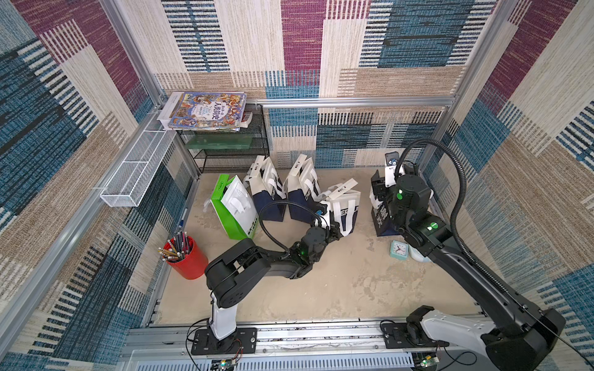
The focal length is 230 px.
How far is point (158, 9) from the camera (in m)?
0.719
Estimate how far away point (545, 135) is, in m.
0.630
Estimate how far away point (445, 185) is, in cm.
108.4
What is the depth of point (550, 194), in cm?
62.3
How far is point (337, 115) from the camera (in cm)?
104.0
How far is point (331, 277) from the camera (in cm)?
88.0
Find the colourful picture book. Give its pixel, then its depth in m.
(206, 110), 0.817 m
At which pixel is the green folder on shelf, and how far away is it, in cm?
(201, 141), 100.2 cm
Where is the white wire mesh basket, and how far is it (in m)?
(128, 185), 0.720 m
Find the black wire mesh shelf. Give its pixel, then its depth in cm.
(211, 160), 121.6 cm
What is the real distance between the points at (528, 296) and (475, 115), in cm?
62.1
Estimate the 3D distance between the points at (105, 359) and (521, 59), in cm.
149.4
